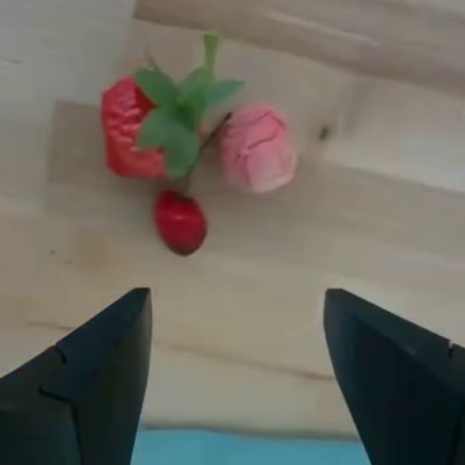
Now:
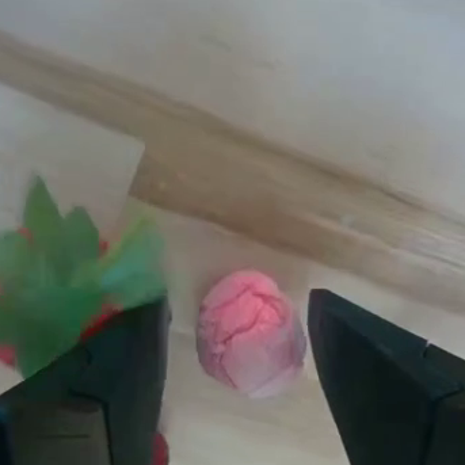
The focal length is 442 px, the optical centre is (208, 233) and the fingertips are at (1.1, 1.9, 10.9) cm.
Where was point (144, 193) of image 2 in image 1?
[145, 14]
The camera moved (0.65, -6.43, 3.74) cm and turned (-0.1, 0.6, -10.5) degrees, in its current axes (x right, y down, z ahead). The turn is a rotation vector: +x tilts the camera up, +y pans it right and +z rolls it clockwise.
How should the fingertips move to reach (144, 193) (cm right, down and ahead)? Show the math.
Match in image 1: (145, 14)
Lens distortion: small
With the camera's turn undone = (145, 14) rotated by (0.1, -0.6, 10.5) degrees = (181, 5)
Parallax in y = 5 - 193 = -188 px
Pixels from centre = 5 - 233 = -228 px
Depth = (focal length * move down - pixels from centre * move ahead) / parallax = (442 * (-6.43) - (-228) * 3.74) / (-188) = (-2842.06 - (-852.72)) / (-188) = -1989.34 / (-188) = 10.6 cm
Right of the camera = (x - centre x) * depth / focal length = (144 - 208) * 10.6 / 442 = -1.5 cm
Down from the camera = (y - centre y) * depth / focal length = (193 - 233) * 10.6 / 442 = -1.0 cm
From the fingertips = (right, down, depth) - fingertips = (-1.5, -1.0, 10.6) - (1.1, 1.9, 10.9) = (-2.6, -2.9, -0.3) cm
Between the fingers? no
